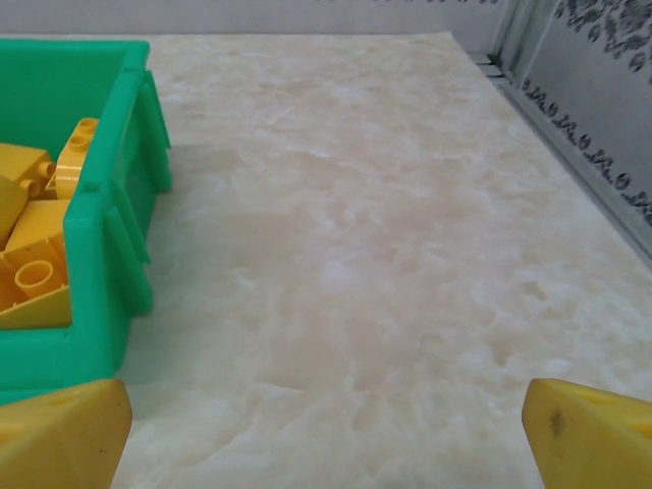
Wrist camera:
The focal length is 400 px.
In camera coordinates, the point at (404, 119) has a depth of 0.33 m.
The camera's distance to the point at (131, 199) comes out to 0.20 m.
Measured from the camera, the point at (233, 374) sits behind the point at (97, 418) by 0.10 m.
Between the point at (585, 114) and the point at (245, 120), the lens is nearest to the point at (245, 120).
